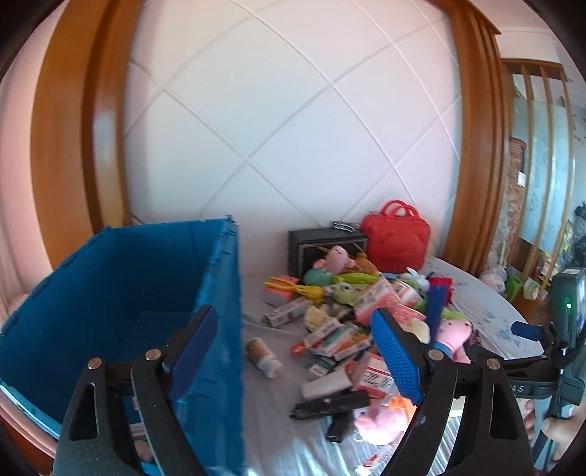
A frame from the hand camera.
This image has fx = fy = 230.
Operator: Please determine how far apart the black toy gun at 330,406 and pixel 304,401 are.
Robot: Looks like 6.7 cm.
Operator: Please determine how far apart the blue plastic crate at 121,293 and pixel 227,112 are.
Robot: Looks like 65.5 cm.
Operator: Please determine how far apart pixel 325,218 and pixel 207,87 are.
Robot: Looks like 65.2 cm.
Operator: Please determine how far apart pixel 157,162 and pixel 128,100 are.
Robot: Looks like 27.4 cm.
Operator: Tell which is farther away: the black toy gun at 330,406 or the blue plastic crate at 121,293.
Robot: Farther: the blue plastic crate
Operator: What is the distance between the camera and pixel 197,209?
Robot: Around 72.5 cm.
